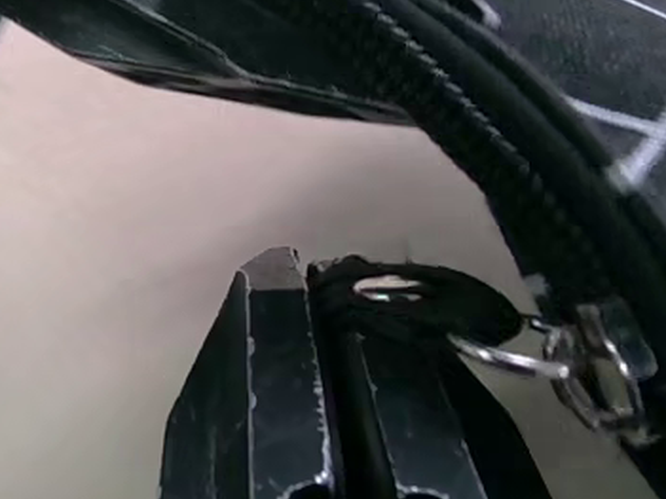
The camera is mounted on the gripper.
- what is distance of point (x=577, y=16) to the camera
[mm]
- It's roughly 100 mm from the lens.
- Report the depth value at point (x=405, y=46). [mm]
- Roughly 69 mm from the viewpoint.
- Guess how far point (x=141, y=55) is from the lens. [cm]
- Looks like 8.0 cm.
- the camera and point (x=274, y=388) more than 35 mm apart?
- Yes
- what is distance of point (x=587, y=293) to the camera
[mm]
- Somewhere near 67 mm.
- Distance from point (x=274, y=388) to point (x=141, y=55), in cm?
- Around 4.0 cm, point to point.
